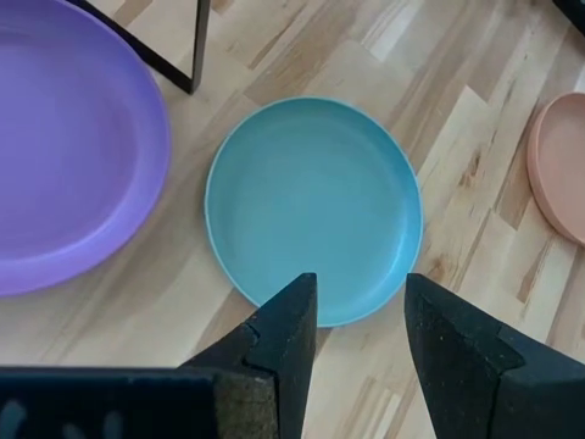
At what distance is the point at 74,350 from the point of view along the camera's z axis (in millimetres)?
270

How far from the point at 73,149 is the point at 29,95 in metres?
0.04

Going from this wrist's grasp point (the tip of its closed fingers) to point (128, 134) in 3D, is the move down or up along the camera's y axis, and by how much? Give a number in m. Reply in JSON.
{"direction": "up", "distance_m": 0.081}

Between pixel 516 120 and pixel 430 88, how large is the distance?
0.391 ft

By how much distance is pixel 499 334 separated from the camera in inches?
2.62

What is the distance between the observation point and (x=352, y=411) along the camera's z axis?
31.9 centimetres

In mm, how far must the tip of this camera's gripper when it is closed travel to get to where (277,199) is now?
222

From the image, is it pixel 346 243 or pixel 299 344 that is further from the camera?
pixel 346 243

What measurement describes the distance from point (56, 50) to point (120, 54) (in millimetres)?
43

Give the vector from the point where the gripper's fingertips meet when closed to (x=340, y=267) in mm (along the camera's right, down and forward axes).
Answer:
(21, 21, 225)

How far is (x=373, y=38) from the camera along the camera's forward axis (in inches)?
15.01

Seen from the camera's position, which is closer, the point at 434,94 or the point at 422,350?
the point at 422,350

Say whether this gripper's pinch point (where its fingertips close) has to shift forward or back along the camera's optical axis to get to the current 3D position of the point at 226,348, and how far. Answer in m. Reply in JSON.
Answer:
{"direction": "back", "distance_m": 0.042}

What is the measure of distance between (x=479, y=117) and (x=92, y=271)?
0.39 m

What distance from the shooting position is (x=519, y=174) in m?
0.42

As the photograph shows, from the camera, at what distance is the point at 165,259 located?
0.29 m

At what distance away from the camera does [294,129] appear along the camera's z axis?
336 mm

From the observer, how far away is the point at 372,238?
1.136 feet

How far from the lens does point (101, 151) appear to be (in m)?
0.29

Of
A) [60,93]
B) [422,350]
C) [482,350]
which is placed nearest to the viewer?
[482,350]

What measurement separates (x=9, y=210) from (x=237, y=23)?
22.0 centimetres

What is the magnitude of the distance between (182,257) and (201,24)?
0.18 metres

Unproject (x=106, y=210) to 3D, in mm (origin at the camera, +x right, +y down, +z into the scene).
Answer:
(-127, -6, 285)

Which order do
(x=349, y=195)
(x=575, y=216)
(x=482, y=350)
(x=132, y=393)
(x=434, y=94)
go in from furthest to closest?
(x=575, y=216), (x=434, y=94), (x=349, y=195), (x=482, y=350), (x=132, y=393)

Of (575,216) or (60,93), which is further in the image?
(575,216)

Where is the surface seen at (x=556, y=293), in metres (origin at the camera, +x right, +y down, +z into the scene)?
(0.291, 0.082, 0.406)

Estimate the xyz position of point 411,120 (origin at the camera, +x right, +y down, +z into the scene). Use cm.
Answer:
(11.8, -9.8, 38.0)
